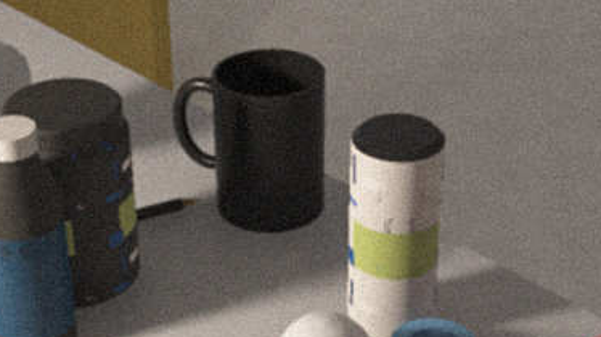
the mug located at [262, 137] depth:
0.886 metres
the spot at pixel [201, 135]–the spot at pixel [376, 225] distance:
0.303 metres
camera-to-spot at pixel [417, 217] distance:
0.769 metres
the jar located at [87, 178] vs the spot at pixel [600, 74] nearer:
the jar located at [87, 178]
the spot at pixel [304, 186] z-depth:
0.915 metres
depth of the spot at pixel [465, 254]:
0.901 metres
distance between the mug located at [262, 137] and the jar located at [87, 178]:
0.137 metres
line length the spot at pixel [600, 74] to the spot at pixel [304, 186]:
1.981 metres
